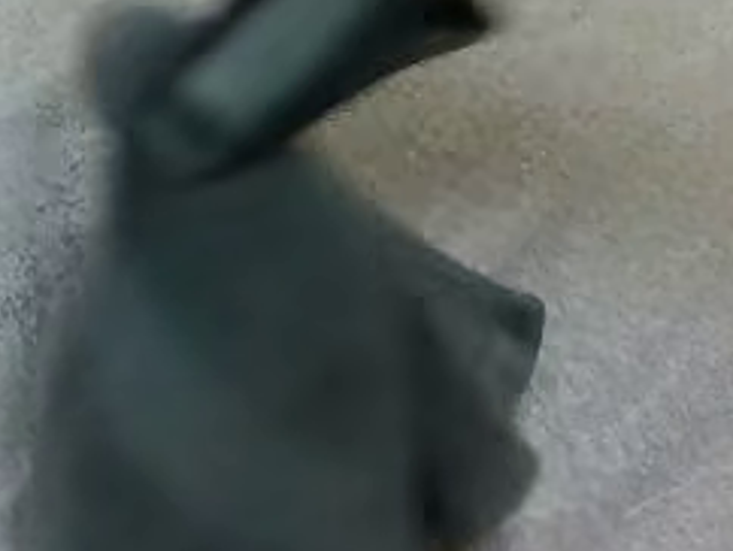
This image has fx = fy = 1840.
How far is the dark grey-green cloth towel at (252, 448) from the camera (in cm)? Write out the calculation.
True span ≈ 11.3 cm
Opposite edges: (47, 383), (495, 525)
Span in the image = √((495 − 47)² + (525 − 383)²) = 470 px
Distance = focal length × true span ÷ span in the image = 1840 × 11.3 ÷ 470 = 44.2 cm
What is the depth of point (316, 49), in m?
0.36
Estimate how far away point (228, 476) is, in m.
0.43
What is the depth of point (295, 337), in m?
0.46
